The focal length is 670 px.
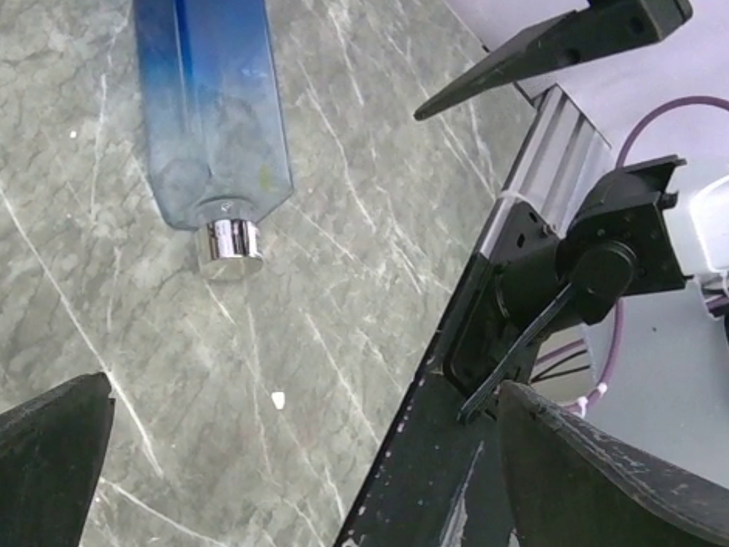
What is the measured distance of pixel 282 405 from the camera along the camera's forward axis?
0.376 metres

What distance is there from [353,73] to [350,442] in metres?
0.281

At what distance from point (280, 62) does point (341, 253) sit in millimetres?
143

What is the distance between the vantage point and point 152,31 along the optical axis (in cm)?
38.2

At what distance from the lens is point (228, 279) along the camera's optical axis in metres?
0.383

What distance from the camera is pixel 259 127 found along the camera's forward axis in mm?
370

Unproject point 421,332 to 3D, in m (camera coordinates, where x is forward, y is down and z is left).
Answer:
(0.465, 0.041, -0.039)

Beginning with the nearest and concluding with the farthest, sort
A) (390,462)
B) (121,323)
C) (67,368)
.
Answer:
(67,368) → (121,323) → (390,462)

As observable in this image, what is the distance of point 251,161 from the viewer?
1.176 ft

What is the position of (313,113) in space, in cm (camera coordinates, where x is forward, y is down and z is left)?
(47.5, -11.1, 3.6)

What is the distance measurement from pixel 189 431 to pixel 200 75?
0.188 m

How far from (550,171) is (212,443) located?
437 mm

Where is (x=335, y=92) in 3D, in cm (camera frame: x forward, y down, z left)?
(49.8, -13.2, 2.2)

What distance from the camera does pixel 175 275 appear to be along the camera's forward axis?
1.192 feet

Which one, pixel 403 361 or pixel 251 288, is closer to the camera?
pixel 251 288

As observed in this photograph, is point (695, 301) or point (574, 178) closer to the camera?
point (574, 178)

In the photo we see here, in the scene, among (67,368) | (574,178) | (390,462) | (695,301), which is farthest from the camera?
(695,301)

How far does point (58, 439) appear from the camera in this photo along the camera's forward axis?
0.382ft

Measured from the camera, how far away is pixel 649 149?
28.50 inches

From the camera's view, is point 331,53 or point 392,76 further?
point 392,76

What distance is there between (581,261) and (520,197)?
0.558 feet

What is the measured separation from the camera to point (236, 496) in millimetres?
338

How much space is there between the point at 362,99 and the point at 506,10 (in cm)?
22.7
